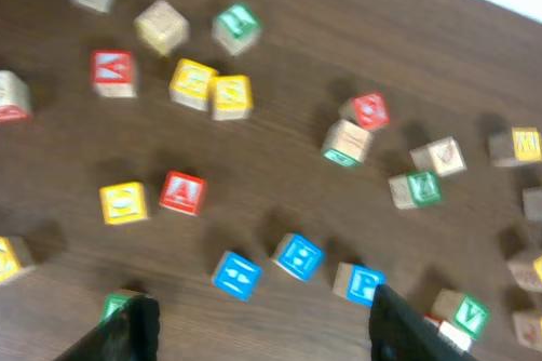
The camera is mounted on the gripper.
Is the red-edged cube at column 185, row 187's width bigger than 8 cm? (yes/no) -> No.
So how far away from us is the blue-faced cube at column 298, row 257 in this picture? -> 30.3 cm.
